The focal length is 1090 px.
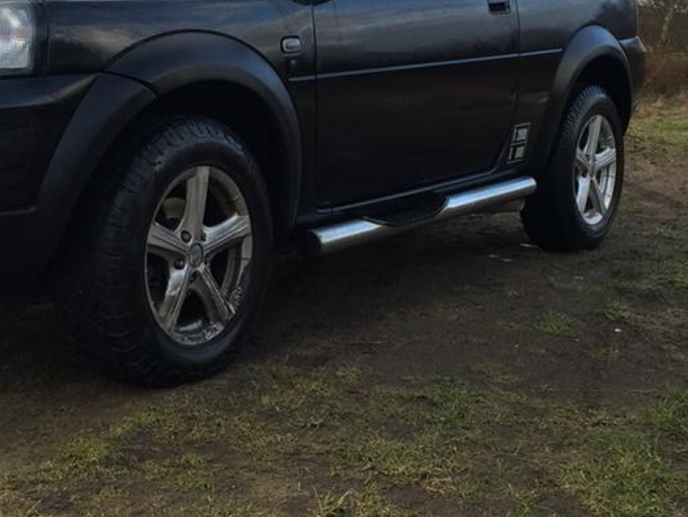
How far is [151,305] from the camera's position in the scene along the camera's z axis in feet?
10.2

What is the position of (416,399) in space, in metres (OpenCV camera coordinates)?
(0.22, 0.42, 3.30)

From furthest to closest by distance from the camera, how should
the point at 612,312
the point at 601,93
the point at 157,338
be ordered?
the point at 601,93
the point at 612,312
the point at 157,338

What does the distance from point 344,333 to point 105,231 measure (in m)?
1.26

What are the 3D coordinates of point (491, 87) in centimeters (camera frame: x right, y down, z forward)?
(61, -72, 458)

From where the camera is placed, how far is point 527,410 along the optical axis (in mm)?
3266

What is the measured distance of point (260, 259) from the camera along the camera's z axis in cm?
347

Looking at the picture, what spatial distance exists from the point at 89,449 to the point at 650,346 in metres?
2.12

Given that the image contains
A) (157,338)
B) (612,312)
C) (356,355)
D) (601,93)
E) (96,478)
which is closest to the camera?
(96,478)

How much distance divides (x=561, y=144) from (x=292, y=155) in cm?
209

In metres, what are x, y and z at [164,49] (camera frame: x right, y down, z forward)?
(-0.51, -0.59, 3.04)

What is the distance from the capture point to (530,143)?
5028 millimetres

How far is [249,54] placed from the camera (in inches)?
131

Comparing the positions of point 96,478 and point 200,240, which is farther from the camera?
point 200,240

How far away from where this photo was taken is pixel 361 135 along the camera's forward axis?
152 inches

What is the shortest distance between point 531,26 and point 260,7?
181 centimetres

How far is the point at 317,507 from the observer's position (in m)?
2.55

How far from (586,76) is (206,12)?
2.81m

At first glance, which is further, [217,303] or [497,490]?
[217,303]

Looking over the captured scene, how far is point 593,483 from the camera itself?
8.98ft

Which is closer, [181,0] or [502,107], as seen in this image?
[181,0]

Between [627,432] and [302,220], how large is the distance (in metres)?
1.29

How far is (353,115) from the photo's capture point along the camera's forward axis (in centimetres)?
381
